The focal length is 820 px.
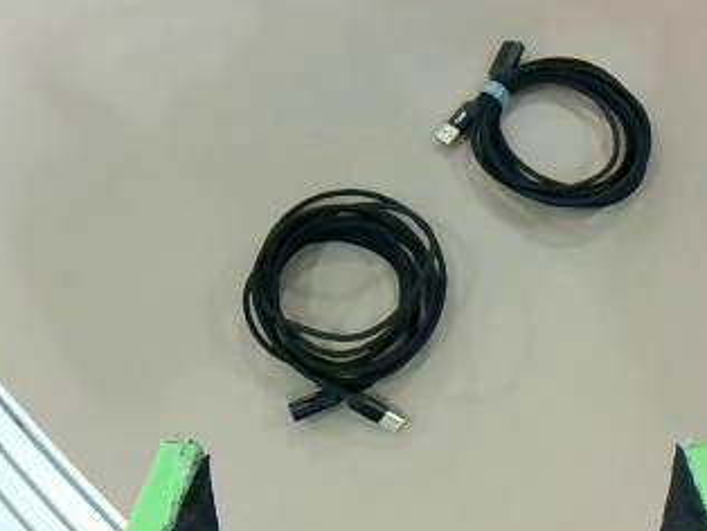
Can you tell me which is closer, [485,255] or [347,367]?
[347,367]

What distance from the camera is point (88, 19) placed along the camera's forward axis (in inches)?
24.89

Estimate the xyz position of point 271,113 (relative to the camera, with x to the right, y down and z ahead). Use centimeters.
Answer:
(-6.0, -11.0, 58.1)

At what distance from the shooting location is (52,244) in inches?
22.38

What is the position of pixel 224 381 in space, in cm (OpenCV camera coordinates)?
(-8.5, 7.5, 52.2)

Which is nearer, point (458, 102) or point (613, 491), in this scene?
point (613, 491)

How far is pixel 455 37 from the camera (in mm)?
586

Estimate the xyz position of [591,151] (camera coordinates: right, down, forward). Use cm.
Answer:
(16.4, -7.9, 54.5)

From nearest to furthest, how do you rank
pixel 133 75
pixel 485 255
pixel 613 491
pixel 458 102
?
pixel 613 491
pixel 485 255
pixel 458 102
pixel 133 75

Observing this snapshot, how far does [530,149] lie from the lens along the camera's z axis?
1.808ft

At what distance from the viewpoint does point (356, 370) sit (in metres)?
0.49

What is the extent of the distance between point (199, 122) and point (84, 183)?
97mm

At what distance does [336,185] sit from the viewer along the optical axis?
0.56m

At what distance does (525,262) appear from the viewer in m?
0.53

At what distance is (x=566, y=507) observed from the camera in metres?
0.47

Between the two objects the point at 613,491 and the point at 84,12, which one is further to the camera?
the point at 84,12

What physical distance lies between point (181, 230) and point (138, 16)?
196mm

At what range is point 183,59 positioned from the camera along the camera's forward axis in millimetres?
607

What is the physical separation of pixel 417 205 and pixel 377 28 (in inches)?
5.89

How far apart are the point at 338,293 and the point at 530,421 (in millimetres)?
149

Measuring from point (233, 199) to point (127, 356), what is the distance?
0.13 metres

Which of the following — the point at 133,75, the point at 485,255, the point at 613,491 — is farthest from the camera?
the point at 133,75
